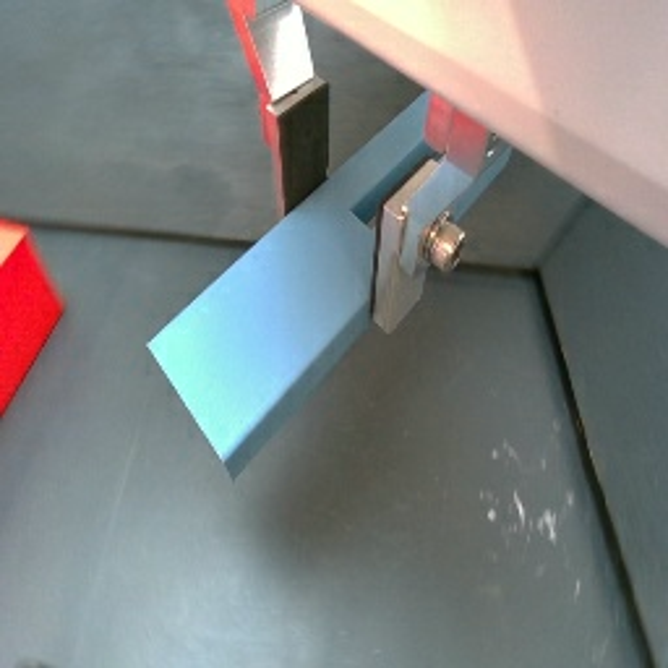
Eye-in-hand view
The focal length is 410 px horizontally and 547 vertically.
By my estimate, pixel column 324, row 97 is 0.14 metres from the camera.
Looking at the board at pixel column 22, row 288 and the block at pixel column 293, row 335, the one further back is the board.
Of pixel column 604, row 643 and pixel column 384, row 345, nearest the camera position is pixel column 604, row 643.
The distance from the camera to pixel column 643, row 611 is 0.18 metres.
